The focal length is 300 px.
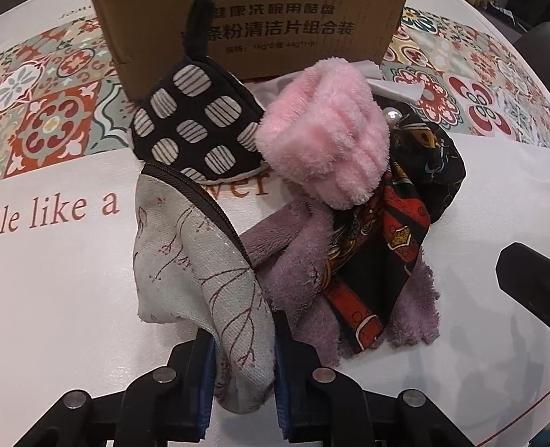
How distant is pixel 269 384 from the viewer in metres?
0.09

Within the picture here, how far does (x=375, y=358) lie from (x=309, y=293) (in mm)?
64

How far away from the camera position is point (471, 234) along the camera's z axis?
0.667 feet

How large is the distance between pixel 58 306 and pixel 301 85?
0.21 meters

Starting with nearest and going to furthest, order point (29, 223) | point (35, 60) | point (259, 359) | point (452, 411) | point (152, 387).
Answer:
point (152, 387) < point (259, 359) < point (452, 411) < point (29, 223) < point (35, 60)

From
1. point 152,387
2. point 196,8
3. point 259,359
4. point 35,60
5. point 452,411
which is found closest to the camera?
point 152,387

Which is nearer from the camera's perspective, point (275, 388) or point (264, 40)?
point (275, 388)

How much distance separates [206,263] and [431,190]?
0.473 feet

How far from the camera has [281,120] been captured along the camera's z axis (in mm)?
158

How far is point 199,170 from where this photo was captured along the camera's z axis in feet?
0.59

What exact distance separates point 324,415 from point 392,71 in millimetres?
316

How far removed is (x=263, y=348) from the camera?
0.09 meters

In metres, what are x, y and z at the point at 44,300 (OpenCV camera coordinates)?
(-0.153, 0.050, 0.151)

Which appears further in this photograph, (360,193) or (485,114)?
(485,114)

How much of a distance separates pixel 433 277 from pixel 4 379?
1.033 feet

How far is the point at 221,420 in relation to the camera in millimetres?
139

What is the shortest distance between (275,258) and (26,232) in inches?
7.33

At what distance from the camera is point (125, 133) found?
0.21 m

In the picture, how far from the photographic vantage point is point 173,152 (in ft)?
0.57

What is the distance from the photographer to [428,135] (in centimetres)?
14.0

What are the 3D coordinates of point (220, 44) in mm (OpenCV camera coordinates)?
(-36, -133, 190)

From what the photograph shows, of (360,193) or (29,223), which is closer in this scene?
(360,193)

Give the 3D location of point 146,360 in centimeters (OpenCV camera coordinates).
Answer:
(-7.3, 7.9, 14.7)
